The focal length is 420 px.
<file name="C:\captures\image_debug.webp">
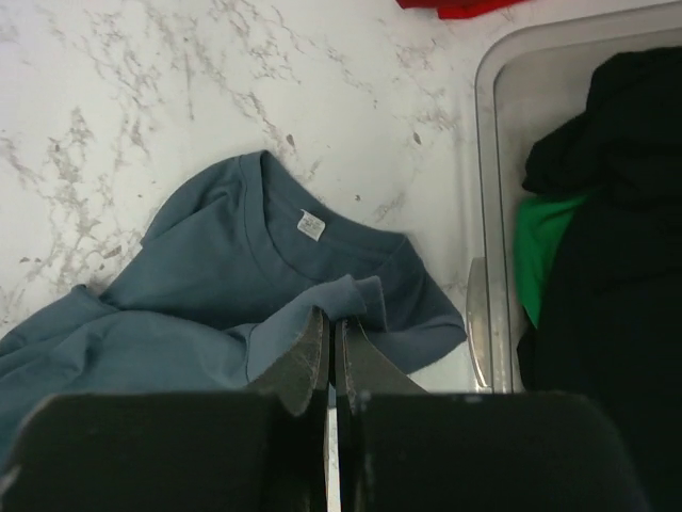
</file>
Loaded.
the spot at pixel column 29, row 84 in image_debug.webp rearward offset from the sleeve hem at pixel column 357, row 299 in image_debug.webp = 15.1 in.
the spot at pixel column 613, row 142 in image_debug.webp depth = 11.3 in.
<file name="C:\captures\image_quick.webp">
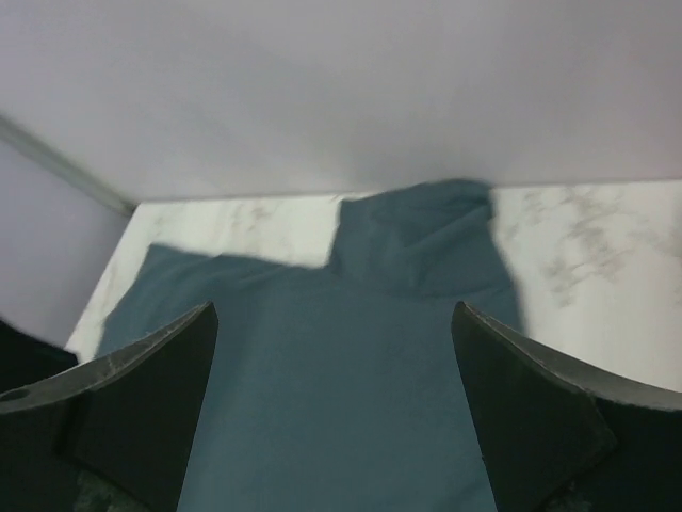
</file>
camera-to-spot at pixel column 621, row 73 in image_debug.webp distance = 11.9 in.
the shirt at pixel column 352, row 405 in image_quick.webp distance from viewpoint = 16.9 in.
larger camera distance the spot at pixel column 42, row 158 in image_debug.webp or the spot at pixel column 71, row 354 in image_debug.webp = The spot at pixel column 42, row 158 in image_debug.webp.
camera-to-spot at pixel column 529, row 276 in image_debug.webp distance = 13.0 in.
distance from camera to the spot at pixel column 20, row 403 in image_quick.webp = 2.7 in.
